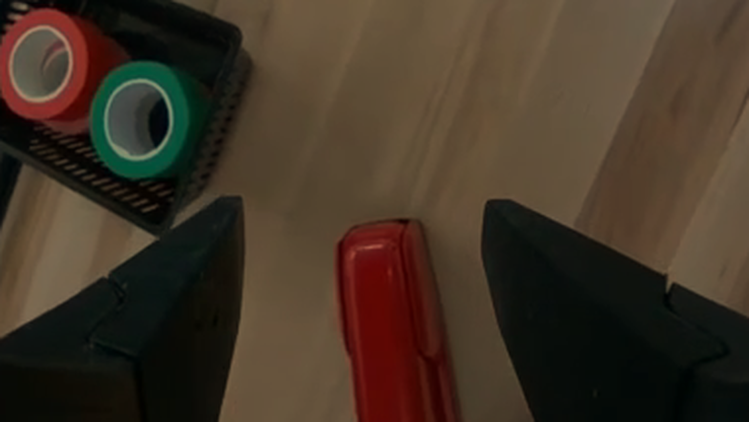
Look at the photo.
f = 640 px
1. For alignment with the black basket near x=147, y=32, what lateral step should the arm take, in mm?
Left: 107 millimeters
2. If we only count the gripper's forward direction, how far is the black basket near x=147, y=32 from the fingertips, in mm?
284 millimeters
